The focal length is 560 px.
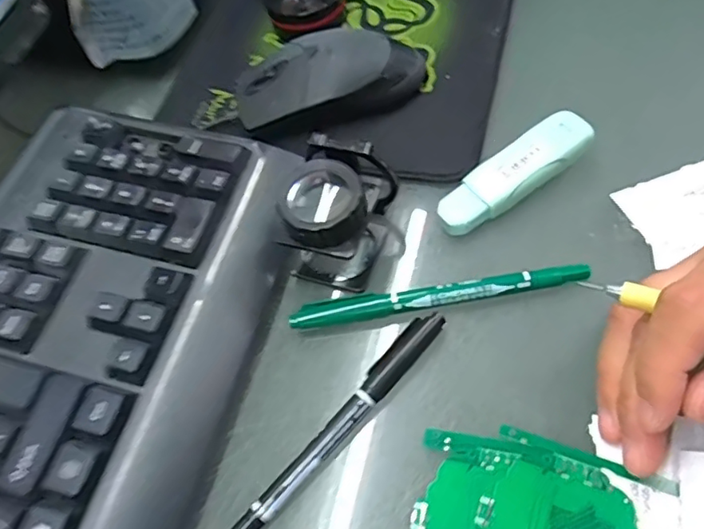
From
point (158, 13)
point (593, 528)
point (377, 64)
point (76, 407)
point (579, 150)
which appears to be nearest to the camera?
point (593, 528)

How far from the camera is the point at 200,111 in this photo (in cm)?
36.3

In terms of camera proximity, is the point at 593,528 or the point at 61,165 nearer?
the point at 593,528

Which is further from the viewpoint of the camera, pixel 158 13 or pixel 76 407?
pixel 158 13

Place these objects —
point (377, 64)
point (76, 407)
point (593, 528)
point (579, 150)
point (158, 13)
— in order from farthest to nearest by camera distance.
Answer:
point (158, 13) → point (377, 64) → point (579, 150) → point (76, 407) → point (593, 528)

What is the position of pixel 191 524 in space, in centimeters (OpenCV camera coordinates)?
(-6.8, 11.0, 23.7)

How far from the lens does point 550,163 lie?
0.279 m

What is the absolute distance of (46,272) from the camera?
27.0cm

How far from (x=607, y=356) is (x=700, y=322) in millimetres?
55

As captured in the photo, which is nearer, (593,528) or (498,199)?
(593,528)

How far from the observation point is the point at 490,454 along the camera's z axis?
0.226 m

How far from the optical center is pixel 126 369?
244mm

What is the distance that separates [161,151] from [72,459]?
6.49 inches

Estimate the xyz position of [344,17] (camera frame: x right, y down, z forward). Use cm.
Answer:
(-0.5, -17.0, 38.9)

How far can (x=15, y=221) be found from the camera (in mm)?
285

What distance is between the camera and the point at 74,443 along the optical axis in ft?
0.749

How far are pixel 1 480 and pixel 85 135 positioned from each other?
0.594ft

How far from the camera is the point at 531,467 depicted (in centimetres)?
22.0

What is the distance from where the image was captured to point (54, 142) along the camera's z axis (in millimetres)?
316

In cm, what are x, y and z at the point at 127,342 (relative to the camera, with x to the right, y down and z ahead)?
(-9.9, 3.4, 24.9)

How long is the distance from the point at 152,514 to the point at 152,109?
279 millimetres

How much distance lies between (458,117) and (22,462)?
10.80 inches

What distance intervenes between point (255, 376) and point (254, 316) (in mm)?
30
